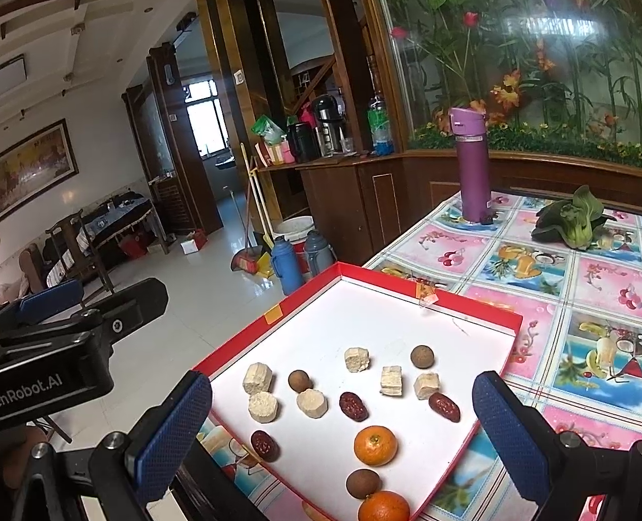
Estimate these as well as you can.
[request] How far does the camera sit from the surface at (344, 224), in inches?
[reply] Its depth is about 67.2 in.
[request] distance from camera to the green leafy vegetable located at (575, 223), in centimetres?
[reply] Roughly 34.9 cm from the viewpoint.
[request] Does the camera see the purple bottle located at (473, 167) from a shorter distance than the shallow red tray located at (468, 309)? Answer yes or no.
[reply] No
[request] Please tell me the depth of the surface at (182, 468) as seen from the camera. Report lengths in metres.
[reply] The camera is 0.219 m from the surface at (182, 468).
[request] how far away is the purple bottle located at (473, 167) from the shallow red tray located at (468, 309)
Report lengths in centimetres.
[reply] The distance is about 30.9 cm.
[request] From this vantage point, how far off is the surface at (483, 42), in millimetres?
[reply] It's roughly 940 mm from the lens.
